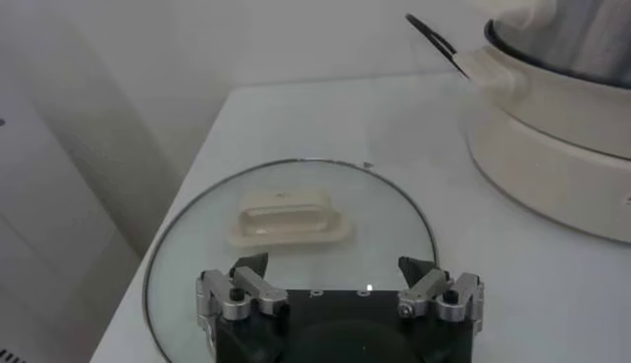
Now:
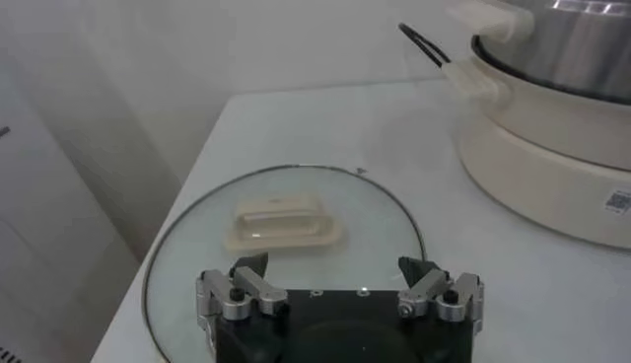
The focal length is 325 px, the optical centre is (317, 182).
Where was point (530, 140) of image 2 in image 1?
[547, 132]
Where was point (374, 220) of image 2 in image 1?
[382, 216]
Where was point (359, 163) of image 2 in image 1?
[365, 157]
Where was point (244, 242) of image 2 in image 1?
[247, 238]
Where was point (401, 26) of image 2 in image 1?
[409, 17]
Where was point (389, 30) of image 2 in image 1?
[395, 21]
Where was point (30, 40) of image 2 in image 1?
[26, 31]
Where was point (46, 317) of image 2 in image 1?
[45, 314]
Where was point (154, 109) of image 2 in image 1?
[154, 103]
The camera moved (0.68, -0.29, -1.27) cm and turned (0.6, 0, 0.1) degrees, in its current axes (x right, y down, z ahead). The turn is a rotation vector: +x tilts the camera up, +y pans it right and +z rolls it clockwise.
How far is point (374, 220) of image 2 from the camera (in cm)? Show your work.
Match in image 1: (382, 216)
Lens distortion: small
With the camera's turn undone = (382, 216) rotated by (-0.6, 0, -0.1) degrees = (382, 219)
Shift in x = 382 − 374 = 8 px, too small to triangulate
Depth ≈ 36.7 cm
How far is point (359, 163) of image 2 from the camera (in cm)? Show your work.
Match in image 1: (365, 157)
Lens distortion: small
With the camera's turn undone = (365, 157) rotated by (-0.6, 0, -0.1) degrees = (365, 160)
Shift in x = 365 − 359 = 6 px, too small to triangulate
Depth ≈ 45.9 cm
